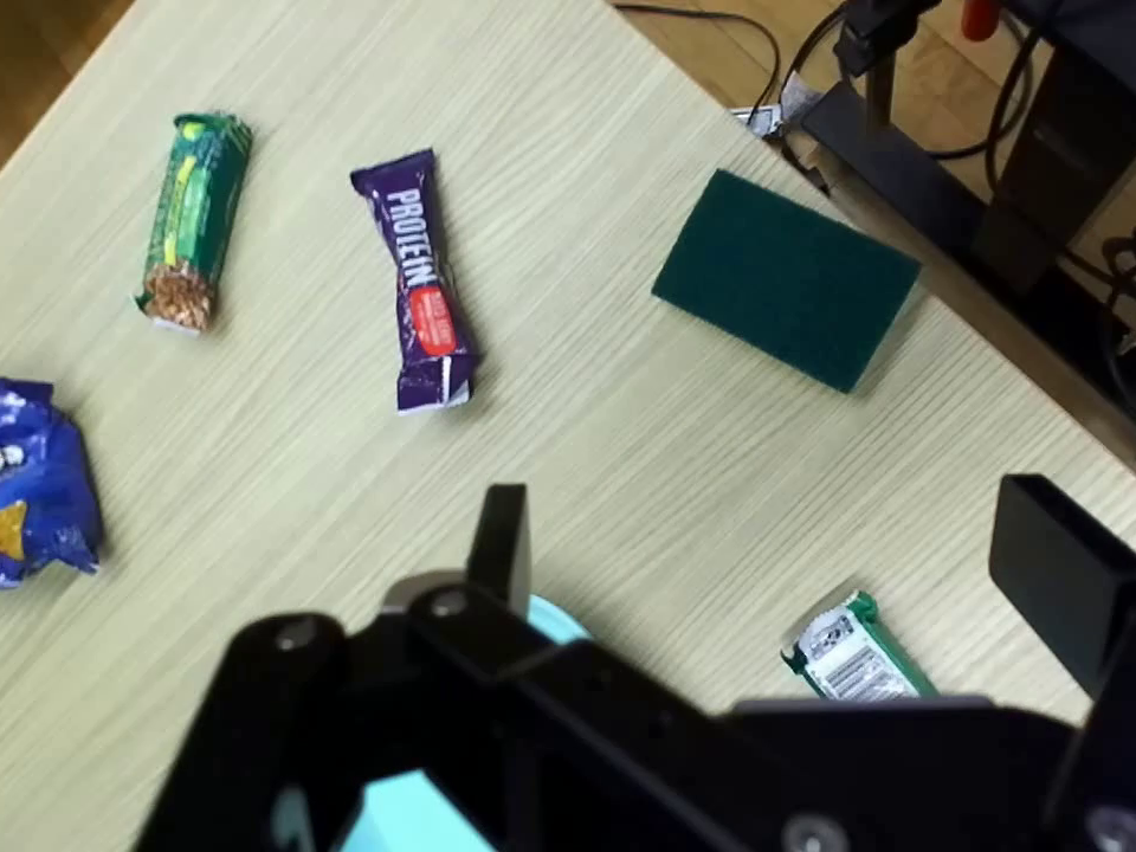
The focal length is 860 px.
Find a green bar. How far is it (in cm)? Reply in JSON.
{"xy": [195, 219], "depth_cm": 50.8}
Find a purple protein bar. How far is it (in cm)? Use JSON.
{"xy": [420, 284], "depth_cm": 45.3}
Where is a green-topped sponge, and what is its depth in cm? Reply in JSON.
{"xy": [787, 281], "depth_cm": 40.7}
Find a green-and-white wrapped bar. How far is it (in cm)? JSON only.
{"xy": [858, 654], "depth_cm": 38.1}
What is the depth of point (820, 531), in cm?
41.3
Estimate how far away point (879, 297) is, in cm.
39.4
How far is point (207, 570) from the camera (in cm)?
51.5
